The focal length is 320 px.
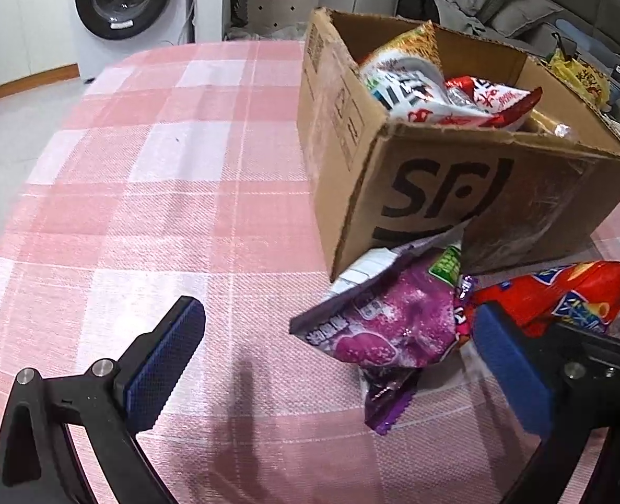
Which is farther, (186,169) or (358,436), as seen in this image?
(186,169)

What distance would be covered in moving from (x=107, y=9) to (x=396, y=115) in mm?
1869

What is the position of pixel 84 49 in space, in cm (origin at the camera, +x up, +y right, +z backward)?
(105.8, -132.1, -120.5)

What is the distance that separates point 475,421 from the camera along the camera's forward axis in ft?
0.553

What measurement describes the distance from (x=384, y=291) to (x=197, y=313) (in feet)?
0.276

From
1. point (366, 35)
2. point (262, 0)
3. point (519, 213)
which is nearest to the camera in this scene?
point (519, 213)

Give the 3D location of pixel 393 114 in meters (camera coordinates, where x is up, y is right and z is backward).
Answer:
(0.073, 0.044, -0.157)

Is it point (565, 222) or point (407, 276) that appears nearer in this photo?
point (407, 276)

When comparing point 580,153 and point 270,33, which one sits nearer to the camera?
point 580,153

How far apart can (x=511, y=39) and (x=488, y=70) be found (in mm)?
2084

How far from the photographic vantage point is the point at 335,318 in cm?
14.0

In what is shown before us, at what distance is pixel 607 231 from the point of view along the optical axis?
0.919 feet

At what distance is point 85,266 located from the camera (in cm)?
20.8

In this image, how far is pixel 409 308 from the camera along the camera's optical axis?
0.146 metres

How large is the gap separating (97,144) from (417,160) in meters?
0.342

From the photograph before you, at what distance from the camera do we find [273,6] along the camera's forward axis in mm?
1753

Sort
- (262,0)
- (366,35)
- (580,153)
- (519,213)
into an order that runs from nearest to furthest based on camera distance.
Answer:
(580,153), (519,213), (366,35), (262,0)

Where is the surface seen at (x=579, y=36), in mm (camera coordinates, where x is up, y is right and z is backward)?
(1771, 2304, -1530)

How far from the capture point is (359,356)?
0.137 m

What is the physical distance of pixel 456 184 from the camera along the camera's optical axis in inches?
5.63

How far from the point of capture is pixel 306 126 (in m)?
0.276

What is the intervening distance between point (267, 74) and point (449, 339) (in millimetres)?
422

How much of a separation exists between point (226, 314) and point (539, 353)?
181 mm
